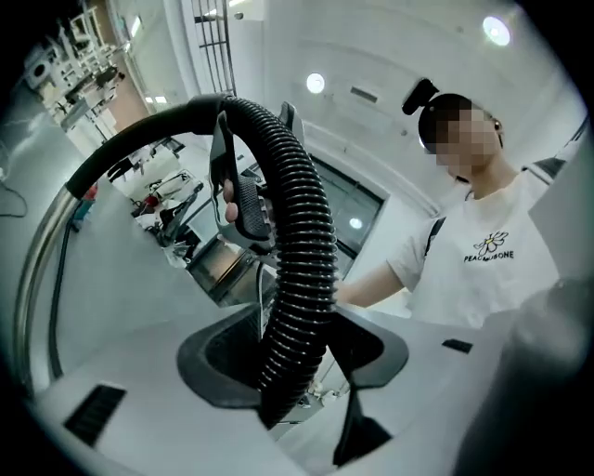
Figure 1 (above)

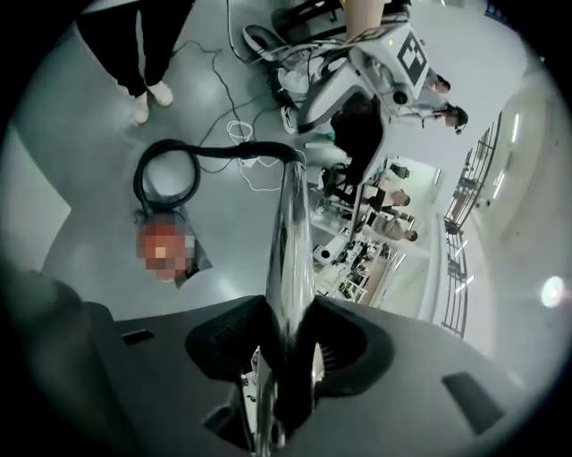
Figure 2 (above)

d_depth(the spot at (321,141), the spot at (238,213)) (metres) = 0.4
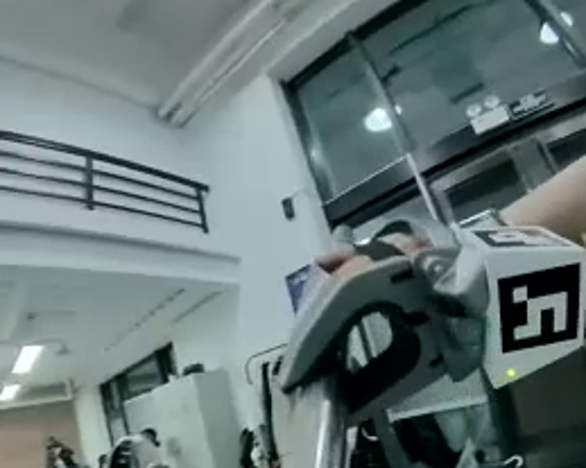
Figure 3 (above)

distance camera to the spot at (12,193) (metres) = 2.4
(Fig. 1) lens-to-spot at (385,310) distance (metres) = 2.4
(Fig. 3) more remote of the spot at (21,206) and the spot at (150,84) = spot at (150,84)
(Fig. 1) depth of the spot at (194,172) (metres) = 3.1
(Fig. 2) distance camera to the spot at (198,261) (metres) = 0.8
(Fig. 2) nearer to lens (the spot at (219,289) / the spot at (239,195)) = spot at (239,195)
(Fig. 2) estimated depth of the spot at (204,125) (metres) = 0.7
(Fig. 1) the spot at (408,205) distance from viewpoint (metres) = 3.3
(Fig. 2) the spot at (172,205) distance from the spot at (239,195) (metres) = 0.6
